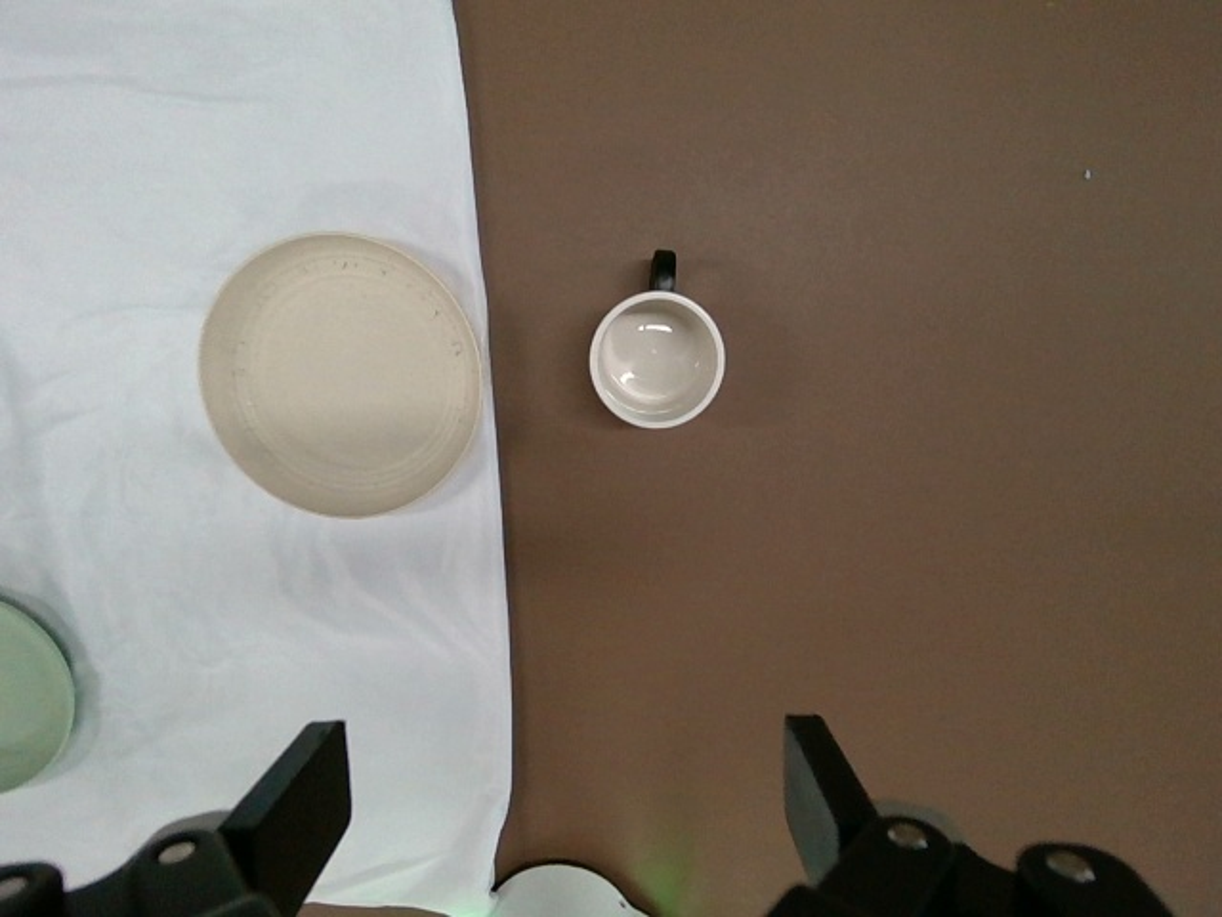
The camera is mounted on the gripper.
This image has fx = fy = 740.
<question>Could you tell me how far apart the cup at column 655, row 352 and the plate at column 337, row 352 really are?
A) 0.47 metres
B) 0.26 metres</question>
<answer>B</answer>
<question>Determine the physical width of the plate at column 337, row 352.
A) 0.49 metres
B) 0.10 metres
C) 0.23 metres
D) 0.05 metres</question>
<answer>C</answer>
